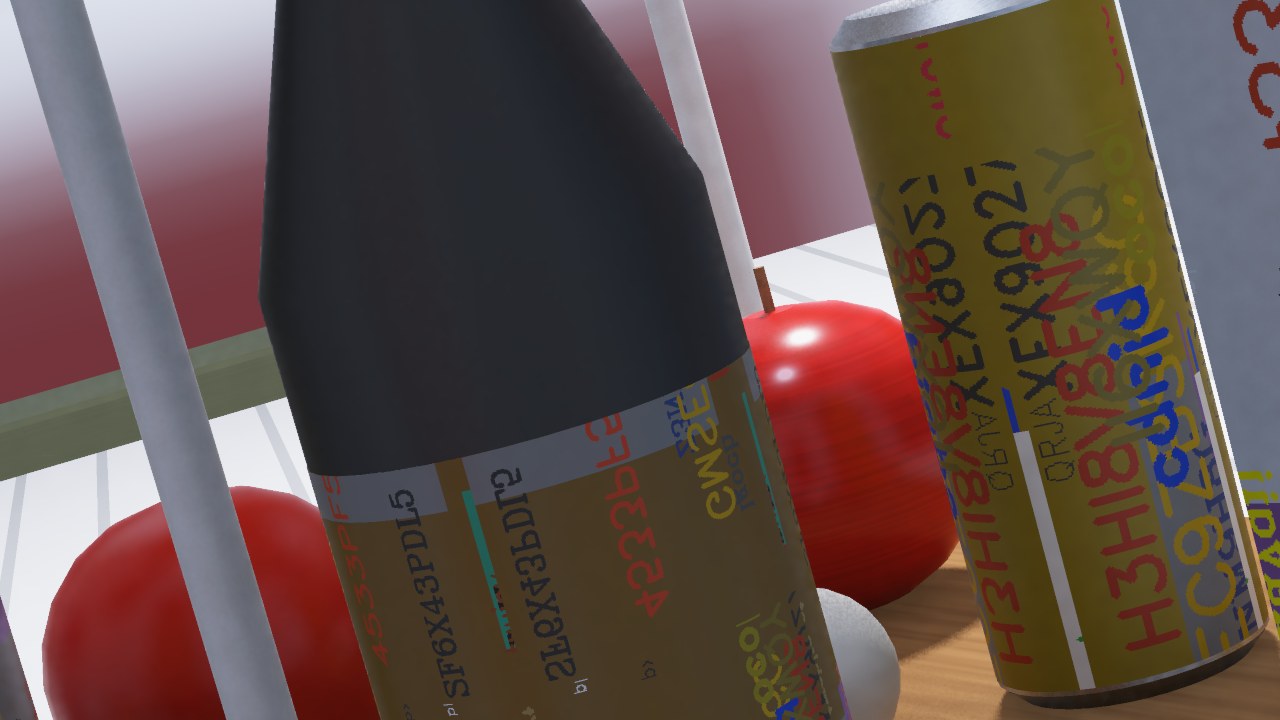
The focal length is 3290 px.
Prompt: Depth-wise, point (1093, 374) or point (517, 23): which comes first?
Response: It's point (517, 23).

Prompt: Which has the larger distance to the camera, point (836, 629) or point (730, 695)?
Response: Point (836, 629) is further.

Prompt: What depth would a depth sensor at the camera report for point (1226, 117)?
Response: The depth is 19.6 inches.

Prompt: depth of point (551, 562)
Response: Roughly 15.9 inches from the viewpoint.

